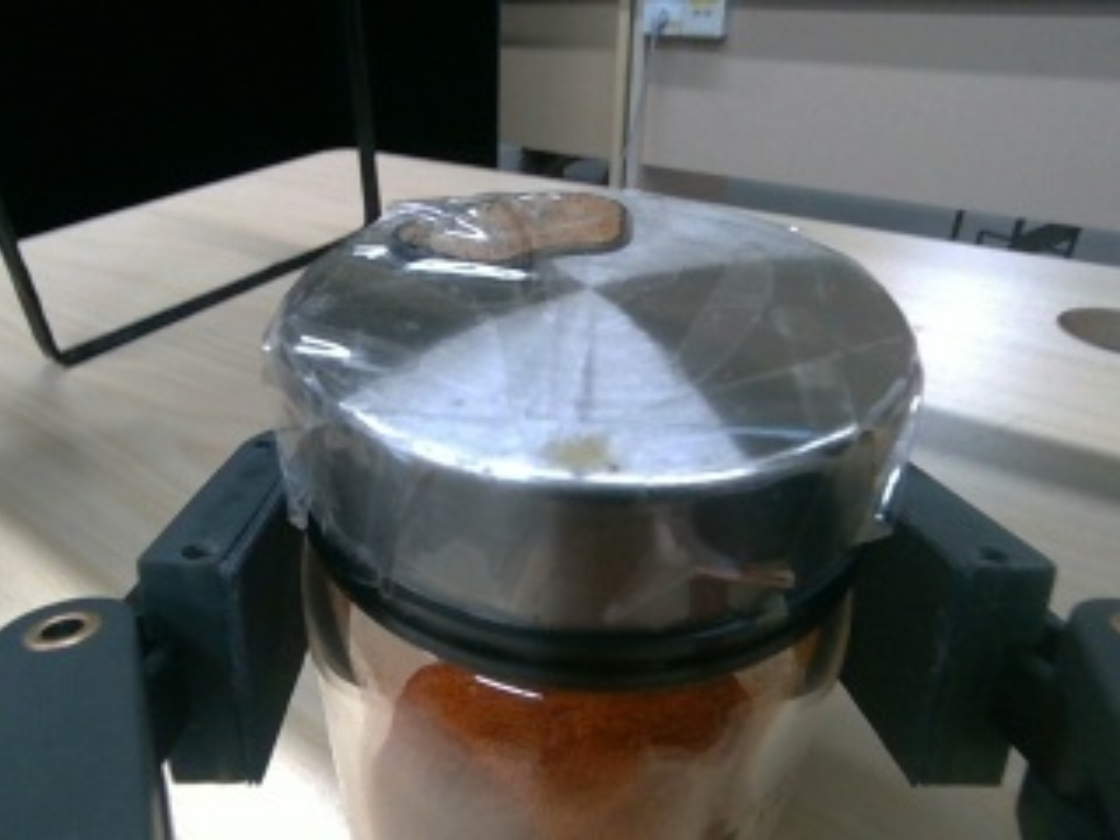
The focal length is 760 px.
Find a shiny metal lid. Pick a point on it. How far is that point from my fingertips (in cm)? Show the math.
Where the fingertips would meet: at (550, 465), depth ≈ 11.2 cm
Shiny metal lid: at (600, 376), depth ≈ 6.8 cm
Ahead = object depth - fingertip depth = 6.8 - 11.2 = -4.4 cm
Right of the fingertips ≈ 0.1 cm
Down from the fingertips ≈ -1.1 cm
Total distance = sqrt(ahead^2 + right^2 + down^2) = sqrt((-4.4)^2 + 0.1^2 + (-1.1)^2) = 4.5 cm
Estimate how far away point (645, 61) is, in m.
1.636
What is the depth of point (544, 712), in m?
0.069
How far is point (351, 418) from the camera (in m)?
0.061
